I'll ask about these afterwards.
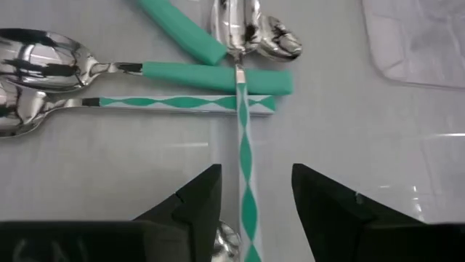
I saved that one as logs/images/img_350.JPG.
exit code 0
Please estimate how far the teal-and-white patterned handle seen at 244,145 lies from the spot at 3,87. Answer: Close to 0.141 meters.
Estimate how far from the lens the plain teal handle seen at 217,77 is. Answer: Maybe 0.167 meters.
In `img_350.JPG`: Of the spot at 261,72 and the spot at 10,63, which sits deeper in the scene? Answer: The spot at 261,72 is the more distant one.
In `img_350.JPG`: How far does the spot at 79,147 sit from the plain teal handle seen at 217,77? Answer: I get 0.100 meters.
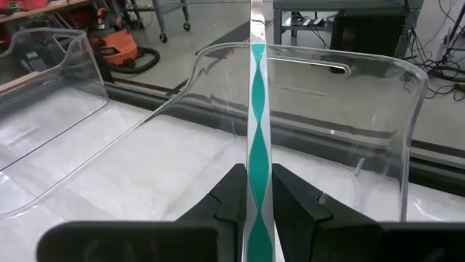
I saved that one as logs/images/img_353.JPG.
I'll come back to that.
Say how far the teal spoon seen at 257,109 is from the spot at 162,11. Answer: Somewhere around 3.633 meters.
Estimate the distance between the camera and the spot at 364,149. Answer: 0.227 meters, roughly.
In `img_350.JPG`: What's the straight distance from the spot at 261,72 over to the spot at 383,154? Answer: About 0.133 meters.
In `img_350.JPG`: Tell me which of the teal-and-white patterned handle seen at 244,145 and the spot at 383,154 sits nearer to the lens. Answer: The nearer one is the teal-and-white patterned handle seen at 244,145.
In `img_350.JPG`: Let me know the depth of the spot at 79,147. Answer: Maybe 0.143 meters.
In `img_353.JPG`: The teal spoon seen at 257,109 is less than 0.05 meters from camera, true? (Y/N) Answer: N
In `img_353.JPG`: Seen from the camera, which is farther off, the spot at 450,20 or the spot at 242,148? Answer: The spot at 450,20 is more distant.
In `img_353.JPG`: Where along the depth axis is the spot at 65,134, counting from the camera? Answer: 0.323 meters or so.
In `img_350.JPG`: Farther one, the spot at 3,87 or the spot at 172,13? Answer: I think the spot at 172,13.
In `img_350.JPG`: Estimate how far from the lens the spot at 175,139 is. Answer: It's about 0.161 meters away.
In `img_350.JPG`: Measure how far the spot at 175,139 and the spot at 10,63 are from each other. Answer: My estimate is 0.097 meters.
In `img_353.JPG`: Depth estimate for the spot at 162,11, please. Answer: 3.195 meters.
